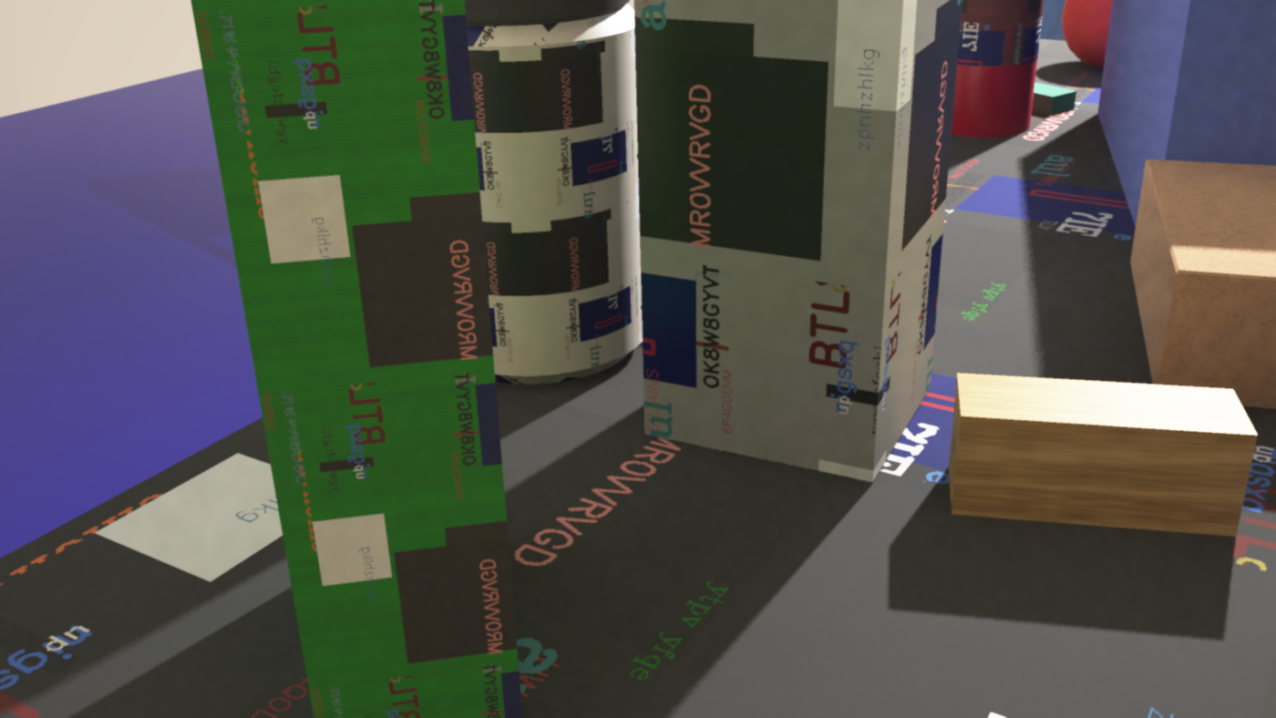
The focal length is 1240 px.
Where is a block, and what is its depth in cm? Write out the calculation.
Pixel: (1100, 453)
Edge pixels: (950, 440), (1250, 464)
Size in the image = √((1250 − 950)² + (464 − 440)²) = 301 px
Real size ≈ 7.6 cm
Depth = focal length × real size ÷ size in the image = 1240 × 7.6 ÷ 301 = 31.3 cm
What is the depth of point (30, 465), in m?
2.20
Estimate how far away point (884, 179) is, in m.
0.32
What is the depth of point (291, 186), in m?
0.20
